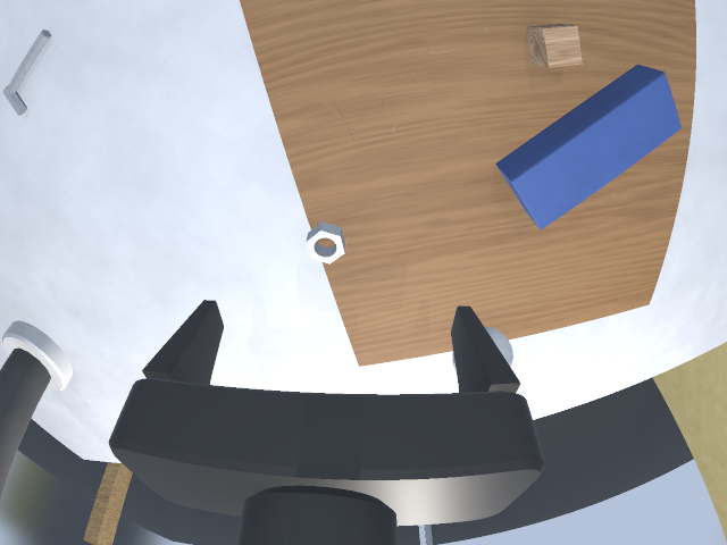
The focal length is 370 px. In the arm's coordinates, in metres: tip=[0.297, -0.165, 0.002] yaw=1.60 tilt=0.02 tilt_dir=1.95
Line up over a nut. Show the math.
Nut: at (324, 251)
Spot straight below the gripper: (340, 240)
Error right in the picture ≈ -0.009 m
Error up in the picture ≈ -0.011 m
Picture right, in the arm's axes = (cos(yaw), sin(yaw)) = (cos(1.60), sin(1.60)) = (-0.029, 1.000)
Picture up, in the arm's axes = (-sin(yaw), cos(yaw)) = (-1.000, -0.029)
Move = error right × picture right + error up × picture up = -0.009 × (-0.029, 1.000) + (-0.011) × (-1.000, -0.029) = (0.011, -0.009) m
New position = tip + move = (0.297, -0.165) + (0.011, -0.009) = (0.308, -0.174) m
Distance to move = √(0.011² + (-0.009)²) = 0.014 m
Lined up to begin with (within 0.02 m)? 0.014 < 0.02, so yes
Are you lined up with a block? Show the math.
Block: at (592, 144)
Spot straight below the gripper: (340, 240)
Error right in the picture ≈ 0.123 m
Error up in the picture ≈ 0.067 m
Picture right, in the arm's axes = (cos(yaw), sin(yaw)) = (cos(1.60), sin(1.60)) = (-0.029, 1.000)
Picture up, in the arm's axes = (-sin(yaw), cos(yaw)) = (-1.000, -0.029)
Move = error right × picture right + error up × picture up = 0.123 × (-0.029, 1.000) + 0.067 × (-1.000, -0.029) = (-0.071, 0.121) m
New position = tip + move = (0.297, -0.165) + (-0.071, 0.121) = (0.226, -0.044) m
Distance to move = √((-0.071)² + 0.121²) = 0.140 m
Lined up (within 0.02 m)? 0.140 ≥ 0.02, so no
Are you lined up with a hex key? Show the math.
Hex key: at (23, 72)
Spot straight below the gripper: (340, 240)
Error right in the picture ≈ -0.189 m
Error up in the picture ≈ 0.120 m
Picture right, in the arm's axes = (cos(yaw), sin(yaw)) = (cos(1.60), sin(1.60)) = (-0.029, 1.000)
Picture up, in the arm's axes = (-sin(yaw), cos(yaw)) = (-1.000, -0.029)
Move = error right × picture right + error up × picture up = -0.189 × (-0.029, 1.000) + 0.120 × (-1.000, -0.029) = (-0.115, -0.192) m
New position = tip + move = (0.297, -0.165) + (-0.115, -0.192) = (0.182, -0.357) m
Distance to move = √((-0.115)² + (-0.192)²) = 0.224 m
Lined up (within 0.02 m)? 0.224 ≥ 0.02, so no
